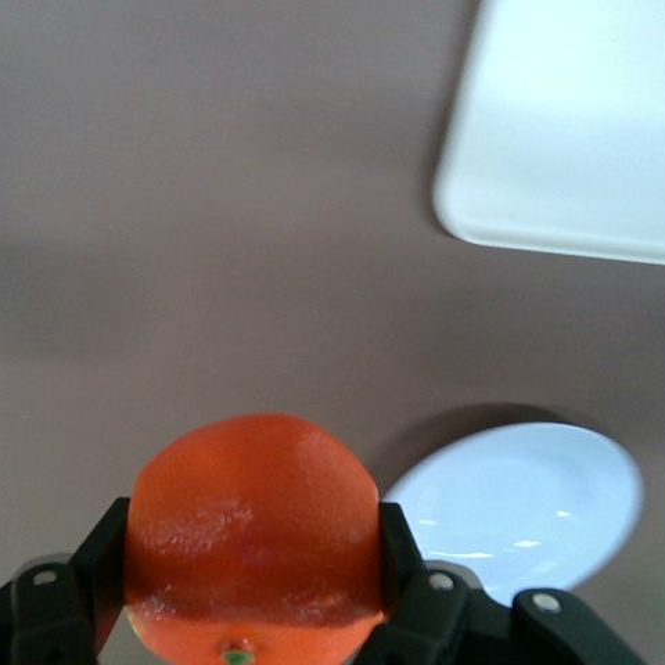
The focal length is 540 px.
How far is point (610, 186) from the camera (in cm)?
33.1
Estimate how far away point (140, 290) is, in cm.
34.1
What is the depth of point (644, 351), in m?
0.40
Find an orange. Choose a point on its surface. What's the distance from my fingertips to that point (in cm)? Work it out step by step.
Where the fingertips would meet: pixel (257, 541), depth ≈ 16.4 cm
Orange: pixel (251, 550), depth ≈ 12.4 cm
Forward = object depth - fingertip depth = 12.4 - 16.4 = -4.0 cm
Right of the fingertips ≈ 0.1 cm
Down from the fingertips ≈ -1.3 cm
Straight-line distance = √(forward² + right² + down²) = √((-4.0)² + 0.1² + (-1.3)²) = 4.2 cm
